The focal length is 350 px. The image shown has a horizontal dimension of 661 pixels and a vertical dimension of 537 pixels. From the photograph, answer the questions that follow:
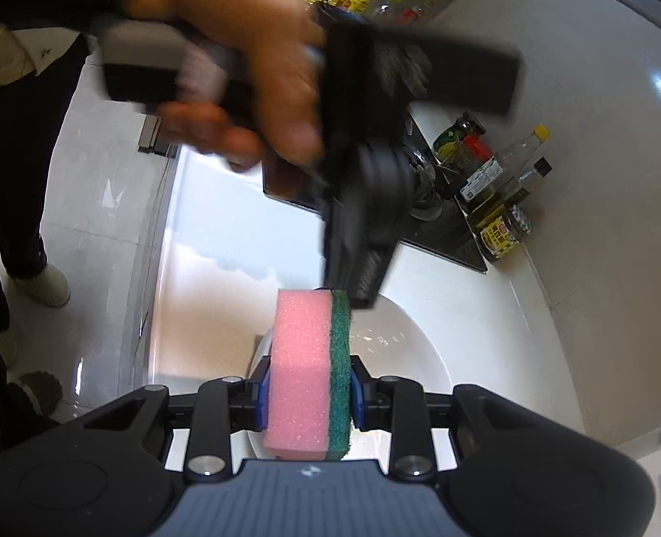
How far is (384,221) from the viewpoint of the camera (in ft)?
0.419

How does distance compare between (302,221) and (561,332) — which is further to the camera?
(561,332)

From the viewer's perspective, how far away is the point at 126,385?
0.910 metres

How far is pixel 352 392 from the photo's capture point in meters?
0.117

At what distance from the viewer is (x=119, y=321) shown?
99.2cm

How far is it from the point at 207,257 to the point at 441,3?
43.46 inches

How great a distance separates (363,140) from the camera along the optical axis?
125mm

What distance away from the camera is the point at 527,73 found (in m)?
0.622

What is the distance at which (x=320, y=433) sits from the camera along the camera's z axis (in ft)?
0.360

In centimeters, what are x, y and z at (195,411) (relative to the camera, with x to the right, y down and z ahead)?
(-3.1, 3.4, 7.4)

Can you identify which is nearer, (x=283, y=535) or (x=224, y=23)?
(x=283, y=535)

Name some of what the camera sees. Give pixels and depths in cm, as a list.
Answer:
- pink-and-green sponge [301, 376]: 12.1 cm

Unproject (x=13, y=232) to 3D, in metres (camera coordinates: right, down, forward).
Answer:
(-0.701, -0.086, 0.553)

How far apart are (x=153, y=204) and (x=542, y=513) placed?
58.06 inches

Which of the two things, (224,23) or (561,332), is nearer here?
(224,23)

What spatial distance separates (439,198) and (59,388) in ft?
3.521

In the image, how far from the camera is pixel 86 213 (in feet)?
3.543

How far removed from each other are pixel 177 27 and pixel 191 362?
19.5 cm
